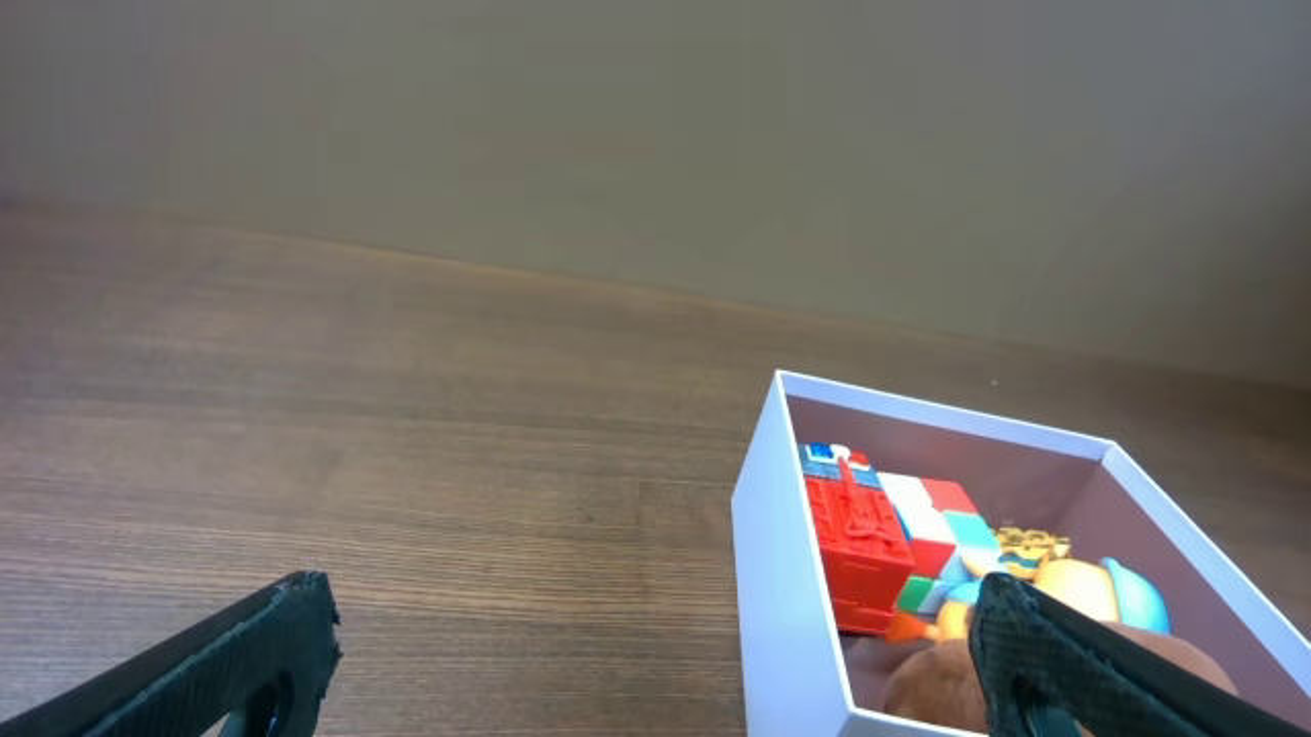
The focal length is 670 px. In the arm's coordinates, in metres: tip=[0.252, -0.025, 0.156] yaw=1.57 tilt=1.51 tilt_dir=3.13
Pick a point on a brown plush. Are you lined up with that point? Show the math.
Brown plush: pixel (935, 695)
Spot straight below the gripper: below the image
Gap right in the image ≈ 0.129 m
Gap up in the image ≈ 0.083 m
Image right, in the arm's axes = (cos(yaw), sin(yaw)) = (cos(1.57), sin(1.57)) = (0.001, 1.000)
Image up, in the arm's axes = (-sin(yaw), cos(yaw)) = (-1.000, 0.001)
Move = gap right * image right + gap up * image up = 0.129 * (0.001, 1.000) + 0.083 * (-1.000, 0.001) = (-0.083, 0.129) m
Goal = tip + move = (0.252, -0.025) + (-0.083, 0.129) = (0.169, 0.104) m
Distance to move = sqrt((-0.083)^2 + 0.129^2) = 0.153 m
Lined up (within 0.02 m)? 0.153 >= 0.02, so no
